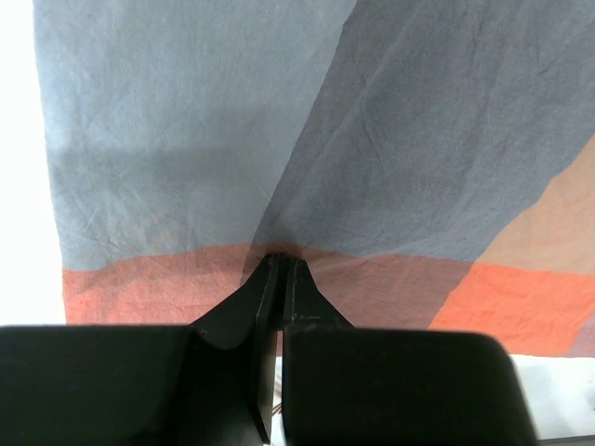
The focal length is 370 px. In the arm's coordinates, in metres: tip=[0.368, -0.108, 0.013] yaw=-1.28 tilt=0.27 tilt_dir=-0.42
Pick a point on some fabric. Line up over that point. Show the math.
Fabric: pixel (403, 144)
Spot straight below the gripper: (282, 267)
Gap right in the image ≈ 0.041 m
Gap up in the image ≈ 0.053 m
Image right, in the arm's axes = (cos(yaw), sin(yaw)) = (cos(-1.28), sin(-1.28)) = (0.287, -0.958)
Image up, in the arm's axes = (-sin(yaw), cos(yaw)) = (0.958, 0.287)
Move = gap right · image right + gap up · image up = 0.041 · (0.287, -0.958) + 0.053 · (0.958, 0.287) = (0.063, -0.024) m
New position = tip + move = (0.368, -0.108) + (0.063, -0.024) = (0.431, -0.132) m
Distance to move = √(0.063² + (-0.024)²) = 0.067 m
Lined up before the move (within 0.02 m)? 0.067 ≥ 0.02, so no
